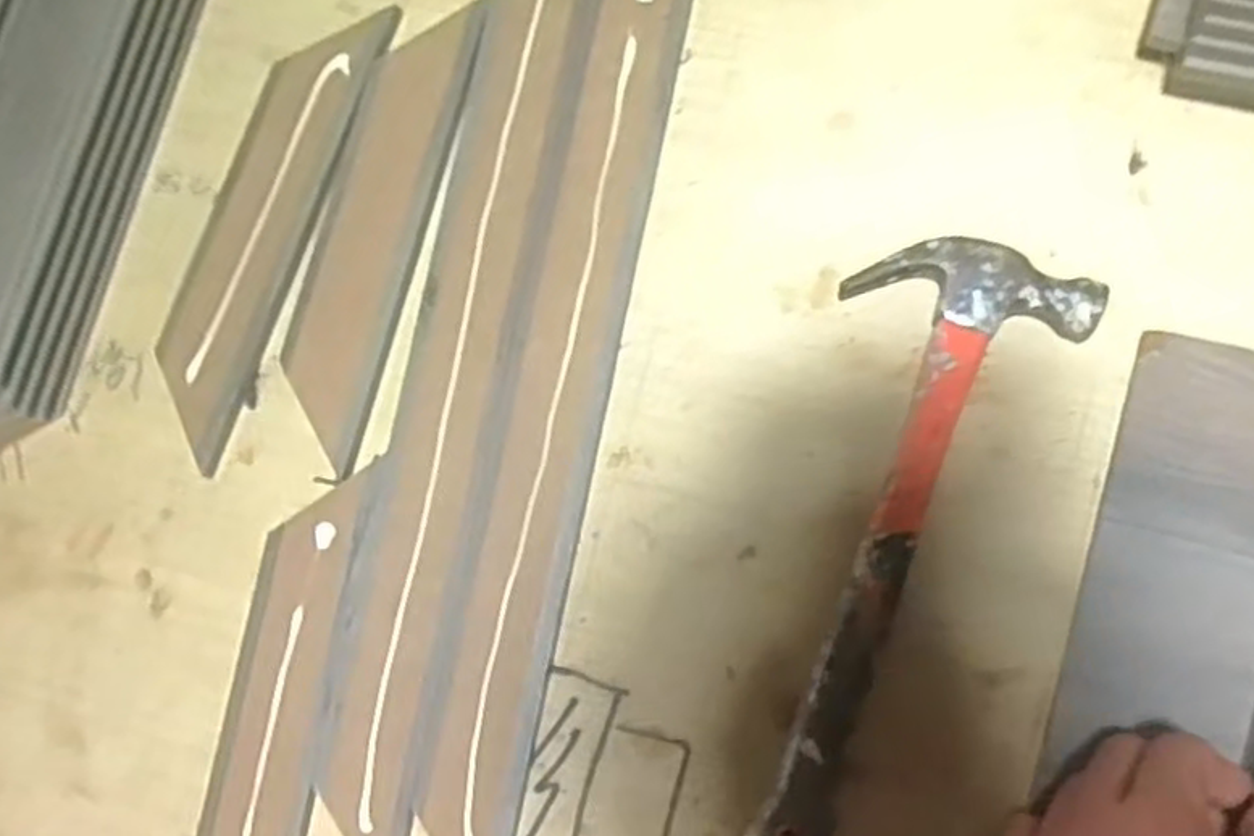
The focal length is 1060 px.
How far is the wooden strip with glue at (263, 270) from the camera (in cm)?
48.5
